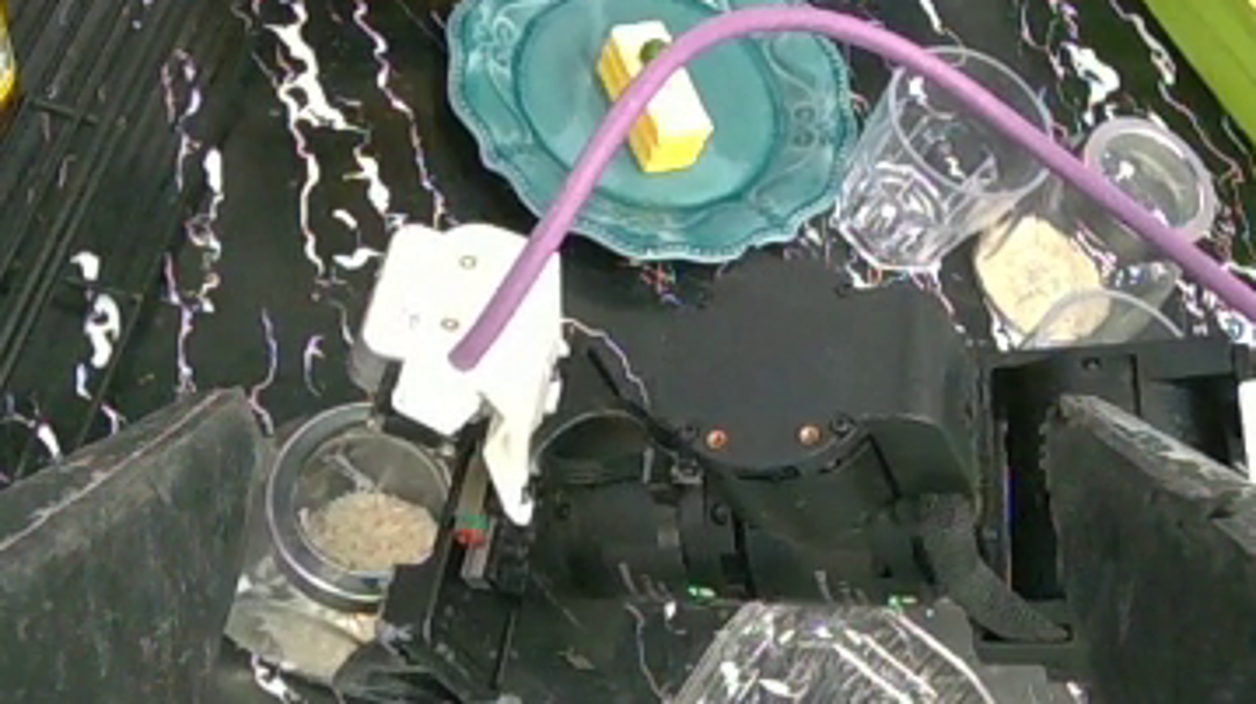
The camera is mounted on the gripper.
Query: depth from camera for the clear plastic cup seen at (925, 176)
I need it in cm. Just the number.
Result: 68.4
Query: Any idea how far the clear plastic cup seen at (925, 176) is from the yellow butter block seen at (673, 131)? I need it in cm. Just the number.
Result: 13.8
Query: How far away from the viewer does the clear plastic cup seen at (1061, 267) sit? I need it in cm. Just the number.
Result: 64.6
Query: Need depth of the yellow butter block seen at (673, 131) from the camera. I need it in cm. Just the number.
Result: 63.3
